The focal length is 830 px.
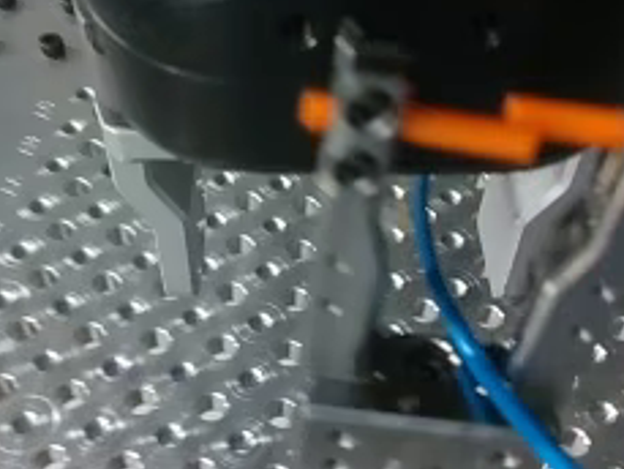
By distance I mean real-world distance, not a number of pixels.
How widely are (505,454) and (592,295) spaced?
0.088 feet

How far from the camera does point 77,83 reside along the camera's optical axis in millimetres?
323

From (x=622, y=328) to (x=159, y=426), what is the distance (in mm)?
143

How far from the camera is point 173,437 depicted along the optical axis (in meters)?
0.23

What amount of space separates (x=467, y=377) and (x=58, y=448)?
15.6 centimetres

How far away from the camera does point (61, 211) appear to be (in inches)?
10.97

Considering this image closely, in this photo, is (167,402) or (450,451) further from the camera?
(167,402)

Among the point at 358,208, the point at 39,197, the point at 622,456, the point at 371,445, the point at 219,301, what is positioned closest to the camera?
the point at 358,208

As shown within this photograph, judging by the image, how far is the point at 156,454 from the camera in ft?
0.73

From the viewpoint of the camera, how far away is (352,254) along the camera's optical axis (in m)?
0.08

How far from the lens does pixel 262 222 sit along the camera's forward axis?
279 mm

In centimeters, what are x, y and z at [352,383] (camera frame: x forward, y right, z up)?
(9.6, 0.5, -1.7)

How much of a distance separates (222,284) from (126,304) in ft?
0.10

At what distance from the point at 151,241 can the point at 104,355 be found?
0.04m

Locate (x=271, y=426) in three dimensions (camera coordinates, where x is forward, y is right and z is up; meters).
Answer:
(0.229, -0.011, -0.053)

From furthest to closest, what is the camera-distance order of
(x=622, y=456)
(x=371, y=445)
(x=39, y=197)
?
(x=39, y=197) → (x=622, y=456) → (x=371, y=445)

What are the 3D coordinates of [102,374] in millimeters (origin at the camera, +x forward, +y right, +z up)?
(238, -61, -41)

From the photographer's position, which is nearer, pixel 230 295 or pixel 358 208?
pixel 358 208

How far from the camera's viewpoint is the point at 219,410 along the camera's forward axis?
0.760ft

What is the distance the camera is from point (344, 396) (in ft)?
0.31

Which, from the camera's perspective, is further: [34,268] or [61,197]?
[61,197]

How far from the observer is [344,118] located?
0.07m
